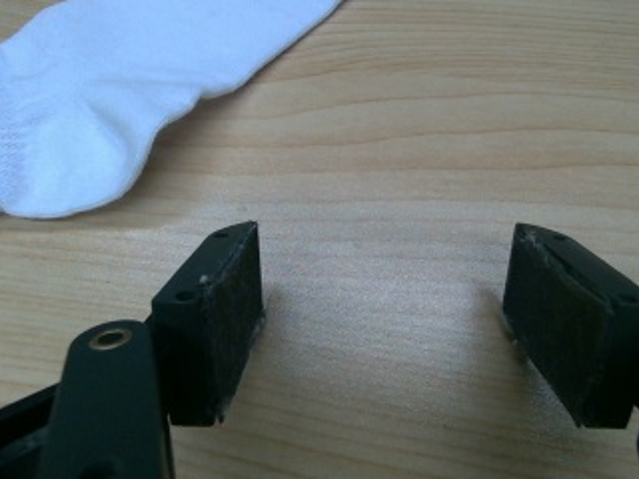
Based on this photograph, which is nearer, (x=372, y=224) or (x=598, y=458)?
(x=598, y=458)

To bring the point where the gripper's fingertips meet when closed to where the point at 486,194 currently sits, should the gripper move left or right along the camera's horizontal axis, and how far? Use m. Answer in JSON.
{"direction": "right", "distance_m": 0.030}

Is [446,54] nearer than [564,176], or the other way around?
[564,176]

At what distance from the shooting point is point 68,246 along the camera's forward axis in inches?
4.65

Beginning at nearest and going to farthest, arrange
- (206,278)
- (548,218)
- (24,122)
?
(206,278) < (548,218) < (24,122)

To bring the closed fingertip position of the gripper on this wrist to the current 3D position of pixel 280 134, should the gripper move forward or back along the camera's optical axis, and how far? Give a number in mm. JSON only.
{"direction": "forward", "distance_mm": 22}

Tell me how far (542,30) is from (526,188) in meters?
0.073

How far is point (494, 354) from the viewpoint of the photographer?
97mm

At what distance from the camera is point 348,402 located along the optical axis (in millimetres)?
94

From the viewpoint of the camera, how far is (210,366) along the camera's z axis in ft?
0.204

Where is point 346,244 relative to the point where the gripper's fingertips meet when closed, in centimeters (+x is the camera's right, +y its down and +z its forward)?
(-0.9, -0.7, 0.2)

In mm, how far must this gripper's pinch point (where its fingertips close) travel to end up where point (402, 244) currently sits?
9

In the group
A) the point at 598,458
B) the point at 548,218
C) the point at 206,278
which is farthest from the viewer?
the point at 548,218

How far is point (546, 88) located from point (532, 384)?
0.317ft

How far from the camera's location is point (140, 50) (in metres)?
0.149

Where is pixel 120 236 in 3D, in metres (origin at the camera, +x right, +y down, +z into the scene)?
(-0.053, -0.001, 0.119)

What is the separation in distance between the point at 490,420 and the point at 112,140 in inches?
4.74

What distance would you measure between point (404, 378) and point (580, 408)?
3.9 cm

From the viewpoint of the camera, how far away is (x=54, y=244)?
0.119m

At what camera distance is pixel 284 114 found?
137 millimetres

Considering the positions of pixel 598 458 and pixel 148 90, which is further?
pixel 148 90

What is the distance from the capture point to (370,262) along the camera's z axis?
0.110m

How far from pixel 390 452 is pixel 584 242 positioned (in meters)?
0.072

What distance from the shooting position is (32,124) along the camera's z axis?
0.437 feet

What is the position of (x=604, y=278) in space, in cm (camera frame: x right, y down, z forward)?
(4.3, 0.6, 6.2)

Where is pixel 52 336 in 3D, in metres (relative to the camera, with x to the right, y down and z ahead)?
(-0.063, 0.023, 0.106)

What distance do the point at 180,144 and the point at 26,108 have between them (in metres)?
0.049
